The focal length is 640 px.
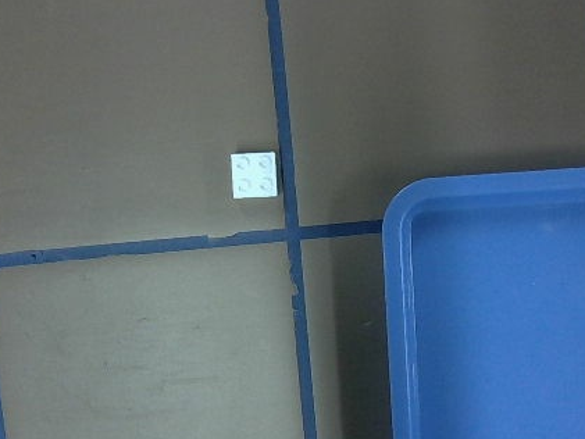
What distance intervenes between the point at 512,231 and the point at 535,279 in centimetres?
4.2

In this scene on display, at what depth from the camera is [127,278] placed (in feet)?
1.60

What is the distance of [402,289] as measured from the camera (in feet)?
1.50

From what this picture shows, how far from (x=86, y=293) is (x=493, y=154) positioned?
1.062ft

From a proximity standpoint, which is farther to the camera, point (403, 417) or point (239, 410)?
point (239, 410)

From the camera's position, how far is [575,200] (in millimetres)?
480

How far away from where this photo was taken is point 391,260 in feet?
1.50

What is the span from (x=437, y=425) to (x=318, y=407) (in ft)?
0.30

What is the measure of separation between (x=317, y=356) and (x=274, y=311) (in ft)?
0.16

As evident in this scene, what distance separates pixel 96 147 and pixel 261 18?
6.08 inches

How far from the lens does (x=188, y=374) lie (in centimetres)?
49.0

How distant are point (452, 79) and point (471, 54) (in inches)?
0.90

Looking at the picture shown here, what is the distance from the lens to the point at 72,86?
48.1 cm

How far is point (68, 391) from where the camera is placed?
490mm

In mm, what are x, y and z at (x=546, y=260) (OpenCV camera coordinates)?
(192, 31, 485)

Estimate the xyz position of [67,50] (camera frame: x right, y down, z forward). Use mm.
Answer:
(-165, -123, 480)

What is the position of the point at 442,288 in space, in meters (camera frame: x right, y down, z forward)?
(0.114, 0.052, 0.486)

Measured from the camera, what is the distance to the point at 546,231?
0.48 m

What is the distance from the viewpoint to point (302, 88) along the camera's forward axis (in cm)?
48.2
